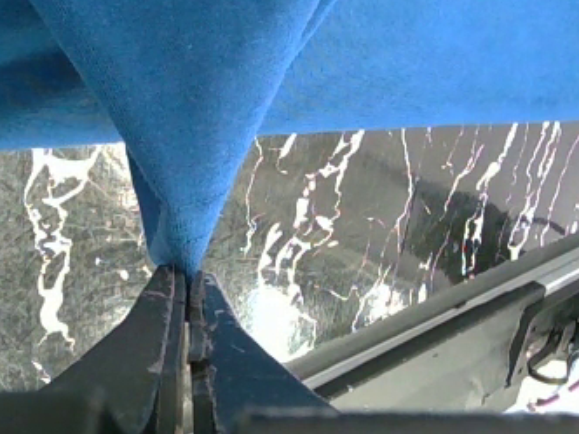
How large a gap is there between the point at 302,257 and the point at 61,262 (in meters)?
0.130

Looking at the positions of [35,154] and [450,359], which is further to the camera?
[450,359]

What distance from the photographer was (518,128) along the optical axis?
0.429 meters

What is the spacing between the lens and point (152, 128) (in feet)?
0.511

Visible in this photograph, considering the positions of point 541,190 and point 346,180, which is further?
point 541,190

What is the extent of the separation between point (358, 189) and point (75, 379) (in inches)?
10.52

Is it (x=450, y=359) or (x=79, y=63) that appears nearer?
(x=79, y=63)

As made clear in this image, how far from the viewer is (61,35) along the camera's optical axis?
16.2 cm

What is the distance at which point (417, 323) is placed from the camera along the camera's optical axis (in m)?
0.444

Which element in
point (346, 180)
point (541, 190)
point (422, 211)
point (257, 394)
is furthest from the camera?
point (541, 190)

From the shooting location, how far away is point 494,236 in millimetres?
467

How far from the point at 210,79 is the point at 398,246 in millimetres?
240

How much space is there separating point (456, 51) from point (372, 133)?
5.9cm

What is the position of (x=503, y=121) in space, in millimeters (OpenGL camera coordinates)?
(118, 54, -399)

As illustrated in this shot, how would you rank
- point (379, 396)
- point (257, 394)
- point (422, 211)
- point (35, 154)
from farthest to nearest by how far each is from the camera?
point (379, 396)
point (422, 211)
point (35, 154)
point (257, 394)

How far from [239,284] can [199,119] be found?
15.6cm

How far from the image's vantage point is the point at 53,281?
0.772ft

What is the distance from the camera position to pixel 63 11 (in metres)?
0.164

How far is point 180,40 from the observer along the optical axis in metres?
0.170

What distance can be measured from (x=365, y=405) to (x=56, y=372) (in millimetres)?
230

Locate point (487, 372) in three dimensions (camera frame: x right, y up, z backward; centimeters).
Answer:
(14.9, -11.8, -54.5)

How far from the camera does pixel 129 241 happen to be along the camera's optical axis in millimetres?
253

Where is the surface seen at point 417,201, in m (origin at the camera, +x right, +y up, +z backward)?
(0.068, 0.009, -0.383)
